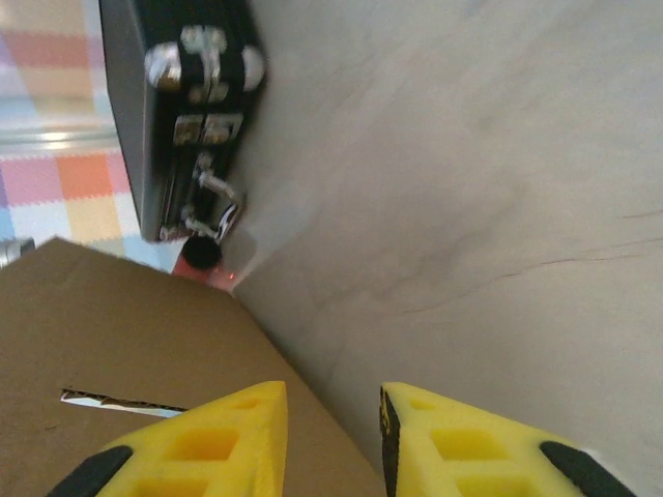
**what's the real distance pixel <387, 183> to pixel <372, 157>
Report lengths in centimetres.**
1.4

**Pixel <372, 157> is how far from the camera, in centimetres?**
16.9

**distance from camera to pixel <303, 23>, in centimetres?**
19.5

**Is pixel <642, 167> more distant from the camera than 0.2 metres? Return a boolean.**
False

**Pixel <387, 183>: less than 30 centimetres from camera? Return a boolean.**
True

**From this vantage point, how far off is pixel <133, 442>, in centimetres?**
6.6

